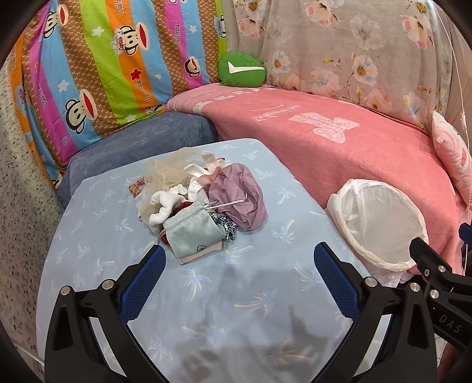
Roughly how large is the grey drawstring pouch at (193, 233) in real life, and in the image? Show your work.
True size ≈ 6.7 cm
Opposite edges: (179, 211), (204, 249)
Size in pixels = √((204 − 179)² + (249 − 211)²) = 45 px
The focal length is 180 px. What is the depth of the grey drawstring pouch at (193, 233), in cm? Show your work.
Depth = focal length × true size / size in pixels = 180 × 6.7 / 45 = 26.8 cm
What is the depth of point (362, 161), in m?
0.40
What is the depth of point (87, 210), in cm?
35.4
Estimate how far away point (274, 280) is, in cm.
23.2
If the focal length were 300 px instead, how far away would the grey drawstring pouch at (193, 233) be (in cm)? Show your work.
Depth = focal length × true size / size in pixels = 300 × 6.7 / 45 = 44.7 cm
